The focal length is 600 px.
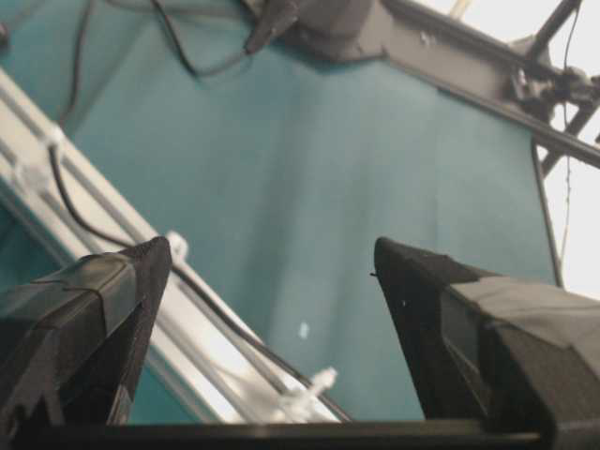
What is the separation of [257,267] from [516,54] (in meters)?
0.550

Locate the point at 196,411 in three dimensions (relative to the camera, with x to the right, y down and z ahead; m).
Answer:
(-0.056, 0.117, 0.365)

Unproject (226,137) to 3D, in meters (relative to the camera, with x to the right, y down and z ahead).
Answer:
(-0.056, -0.075, 0.537)

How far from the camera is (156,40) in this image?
58.2cm

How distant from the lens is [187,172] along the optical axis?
0.495 meters

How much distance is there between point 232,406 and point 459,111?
1.587 ft

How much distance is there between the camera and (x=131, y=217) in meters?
0.415

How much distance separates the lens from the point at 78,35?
1.790ft

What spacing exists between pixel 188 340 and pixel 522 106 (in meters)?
0.569

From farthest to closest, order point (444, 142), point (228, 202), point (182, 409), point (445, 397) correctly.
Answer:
point (444, 142)
point (228, 202)
point (182, 409)
point (445, 397)

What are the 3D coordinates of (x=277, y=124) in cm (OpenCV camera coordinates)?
(-1.1, -9.2, 57.3)

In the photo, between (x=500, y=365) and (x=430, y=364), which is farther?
(x=430, y=364)

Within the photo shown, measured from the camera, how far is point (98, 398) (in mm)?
124

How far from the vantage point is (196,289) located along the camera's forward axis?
15.48 inches

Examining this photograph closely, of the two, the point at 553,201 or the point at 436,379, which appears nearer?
the point at 436,379

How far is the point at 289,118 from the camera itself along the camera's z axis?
585mm

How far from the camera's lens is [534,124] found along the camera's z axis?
731mm

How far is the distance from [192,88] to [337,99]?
0.160 meters

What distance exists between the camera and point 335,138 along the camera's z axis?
59.2 cm

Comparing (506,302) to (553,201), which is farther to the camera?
(553,201)

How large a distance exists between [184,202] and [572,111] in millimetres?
556

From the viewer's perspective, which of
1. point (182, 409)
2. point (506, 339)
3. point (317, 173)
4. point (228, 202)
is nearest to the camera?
point (506, 339)
